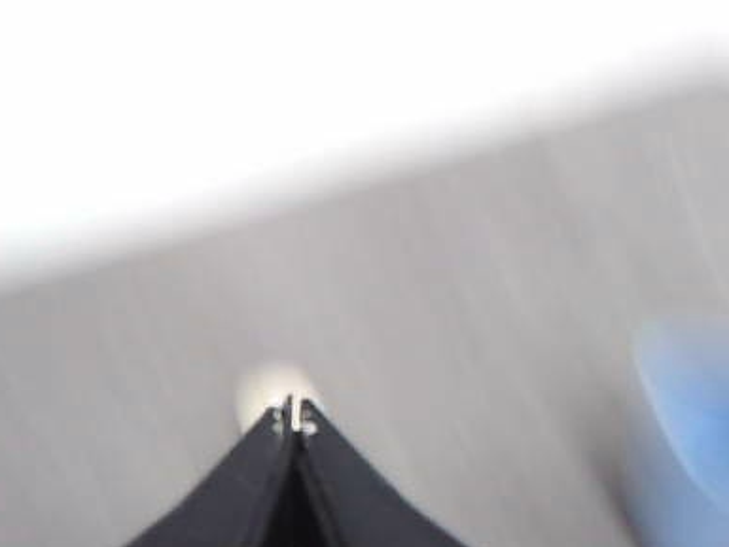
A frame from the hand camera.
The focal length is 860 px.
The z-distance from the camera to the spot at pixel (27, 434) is 0.59 m.
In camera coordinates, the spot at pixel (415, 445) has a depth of 0.59 m.
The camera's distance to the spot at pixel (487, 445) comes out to 0.59 m.
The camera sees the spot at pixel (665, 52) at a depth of 1.10 m.
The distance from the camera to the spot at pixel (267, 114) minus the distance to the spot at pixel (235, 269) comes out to 0.11 m.
